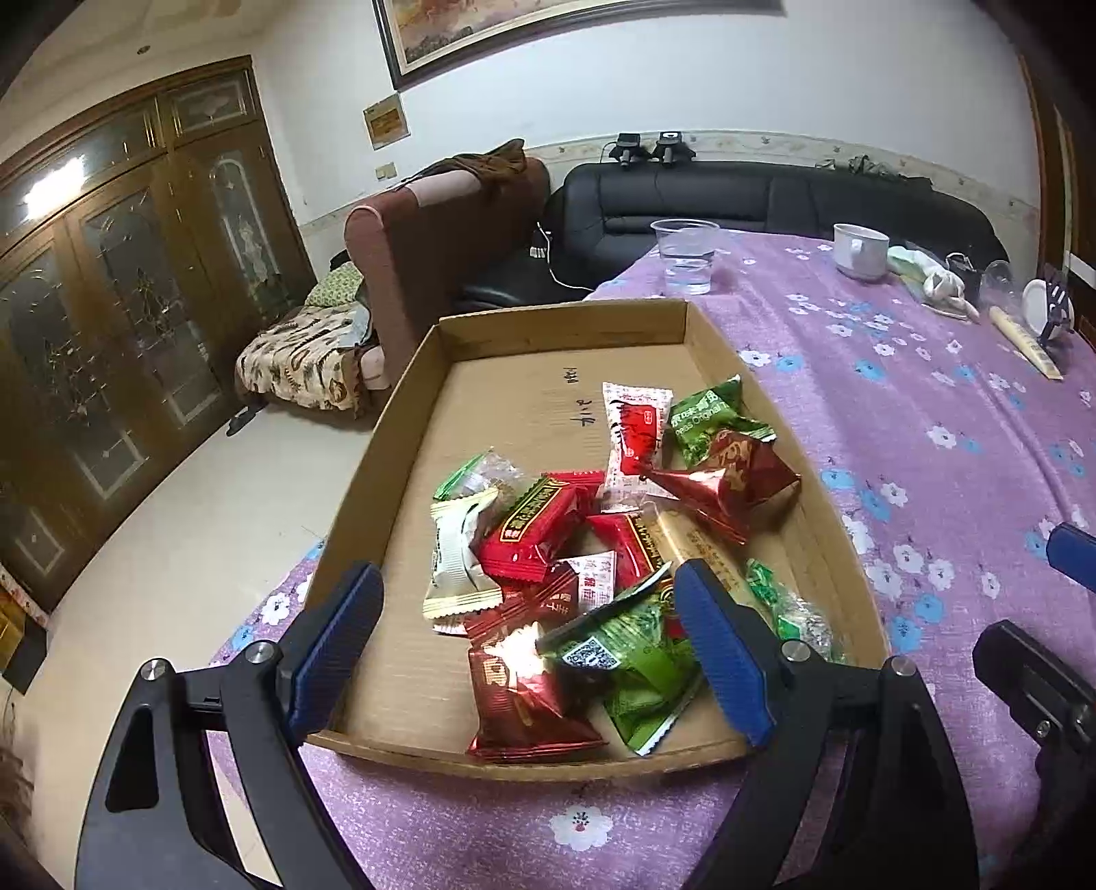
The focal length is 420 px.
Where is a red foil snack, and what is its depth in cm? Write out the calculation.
Position in the image: (519, 551)
Endpoints: (511, 512), (561, 545)
Size in pixels = √((561 - 511)² + (545 - 512)²) = 60 px
True size ≈ 2.4 cm
Distance = focal length × true size / size in pixels = 420 × 2.4 / 60 = 16.8 cm
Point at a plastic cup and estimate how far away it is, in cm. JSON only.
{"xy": [686, 242], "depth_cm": 38.1}
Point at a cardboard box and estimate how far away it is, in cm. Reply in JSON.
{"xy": [512, 381], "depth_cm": 30.1}
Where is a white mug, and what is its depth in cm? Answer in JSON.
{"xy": [857, 248], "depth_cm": 35.8}
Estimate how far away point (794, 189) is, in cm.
102.6
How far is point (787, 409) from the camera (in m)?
0.235
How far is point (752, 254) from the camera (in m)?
0.500
